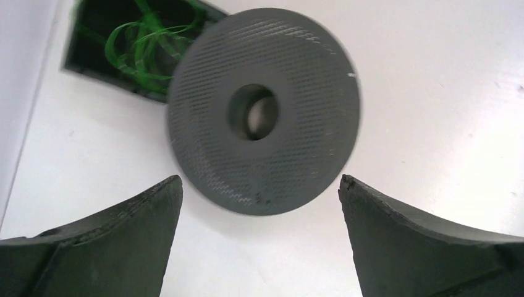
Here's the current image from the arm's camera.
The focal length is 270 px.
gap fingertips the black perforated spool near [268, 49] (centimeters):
15
